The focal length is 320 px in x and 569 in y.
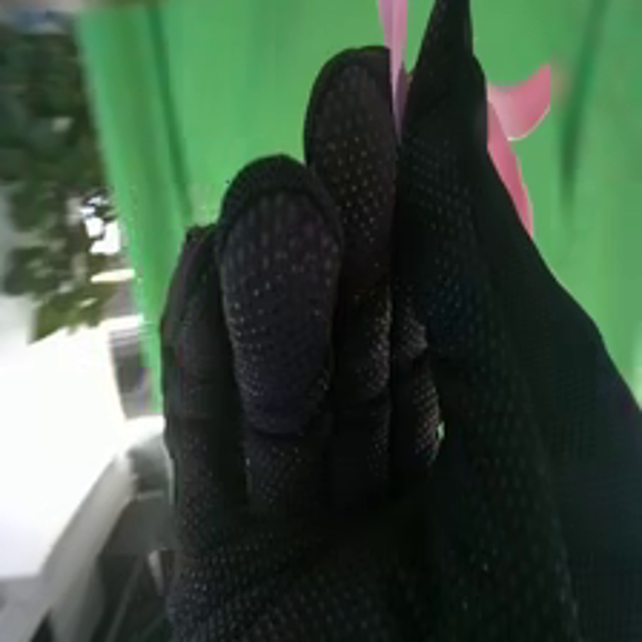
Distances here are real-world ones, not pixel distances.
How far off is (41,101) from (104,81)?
1.688 metres

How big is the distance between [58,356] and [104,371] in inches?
21.75

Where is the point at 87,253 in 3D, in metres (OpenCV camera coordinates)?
(-1.877, -0.291, 2.544)

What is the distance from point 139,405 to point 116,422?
272 millimetres

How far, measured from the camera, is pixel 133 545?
9.984 ft

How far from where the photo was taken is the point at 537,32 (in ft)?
3.229

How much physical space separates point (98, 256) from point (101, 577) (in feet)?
5.627

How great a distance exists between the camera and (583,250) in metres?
1.111

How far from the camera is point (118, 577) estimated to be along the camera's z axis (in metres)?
3.005

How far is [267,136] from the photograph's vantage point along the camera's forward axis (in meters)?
1.122

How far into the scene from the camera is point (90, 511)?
115.65 inches

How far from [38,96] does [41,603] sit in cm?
209.3

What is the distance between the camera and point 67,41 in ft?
7.268

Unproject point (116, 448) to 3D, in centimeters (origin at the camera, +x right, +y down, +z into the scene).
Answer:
(-216.8, 76.0, 334.7)

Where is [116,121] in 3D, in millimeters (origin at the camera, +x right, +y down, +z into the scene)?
(-710, -378, 1095)

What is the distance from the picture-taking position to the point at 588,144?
1.038 m

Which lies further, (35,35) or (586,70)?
(35,35)

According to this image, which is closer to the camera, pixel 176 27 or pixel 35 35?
pixel 176 27

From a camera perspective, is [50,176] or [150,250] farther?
[50,176]

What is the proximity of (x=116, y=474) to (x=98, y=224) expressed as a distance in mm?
1558

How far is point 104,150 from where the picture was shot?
3.616 ft
